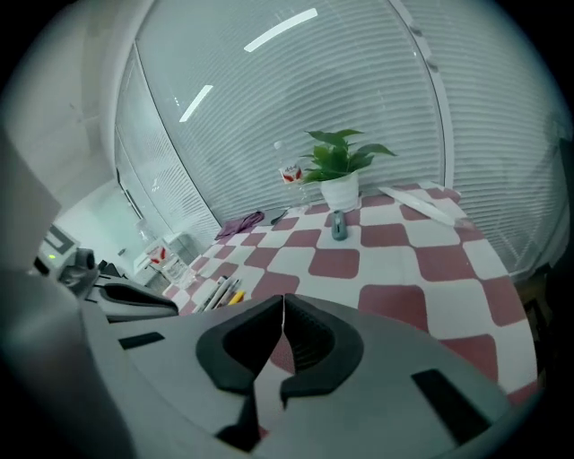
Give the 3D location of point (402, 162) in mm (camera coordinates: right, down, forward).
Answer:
(346, -194, 307)

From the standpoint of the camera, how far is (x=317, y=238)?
0.30 m

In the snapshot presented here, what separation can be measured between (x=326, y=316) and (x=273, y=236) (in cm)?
32.6

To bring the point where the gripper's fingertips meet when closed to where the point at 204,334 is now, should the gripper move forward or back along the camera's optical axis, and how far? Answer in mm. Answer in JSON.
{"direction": "back", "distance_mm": 58}

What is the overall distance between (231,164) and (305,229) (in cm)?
45.7

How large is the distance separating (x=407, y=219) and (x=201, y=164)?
869 millimetres

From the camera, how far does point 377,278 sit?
0.16 meters

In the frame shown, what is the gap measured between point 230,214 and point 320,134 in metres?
0.65

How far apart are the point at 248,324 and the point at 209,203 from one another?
87.3 centimetres

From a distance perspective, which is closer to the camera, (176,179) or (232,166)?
(232,166)

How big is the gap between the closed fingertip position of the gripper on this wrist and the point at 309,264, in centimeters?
14.5

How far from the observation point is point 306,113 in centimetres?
33.9

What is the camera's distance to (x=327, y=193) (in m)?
0.32

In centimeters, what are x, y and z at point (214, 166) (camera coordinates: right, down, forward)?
(-35.4, -30.5, 59.3)

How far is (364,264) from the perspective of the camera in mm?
190

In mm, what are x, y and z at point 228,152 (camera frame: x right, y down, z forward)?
(-253, -327, 521)

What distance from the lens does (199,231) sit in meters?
1.05

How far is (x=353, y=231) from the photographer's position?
264 mm

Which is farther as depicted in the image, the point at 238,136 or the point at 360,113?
the point at 238,136

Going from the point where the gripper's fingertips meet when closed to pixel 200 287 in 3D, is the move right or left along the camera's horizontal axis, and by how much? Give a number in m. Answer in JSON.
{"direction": "left", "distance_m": 0.222}

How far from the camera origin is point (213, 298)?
24.2 cm

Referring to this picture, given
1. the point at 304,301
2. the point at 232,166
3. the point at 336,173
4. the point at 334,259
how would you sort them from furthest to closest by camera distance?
the point at 232,166 → the point at 336,173 → the point at 334,259 → the point at 304,301

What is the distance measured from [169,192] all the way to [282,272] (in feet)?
4.01

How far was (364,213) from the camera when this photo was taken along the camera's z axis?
298 mm

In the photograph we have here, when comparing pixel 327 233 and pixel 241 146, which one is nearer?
pixel 327 233

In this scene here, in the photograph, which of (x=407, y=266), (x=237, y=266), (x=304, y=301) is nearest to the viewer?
(x=304, y=301)

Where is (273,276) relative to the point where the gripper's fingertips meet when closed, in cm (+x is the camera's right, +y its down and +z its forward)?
(-1.8, 4.2, 14.6)
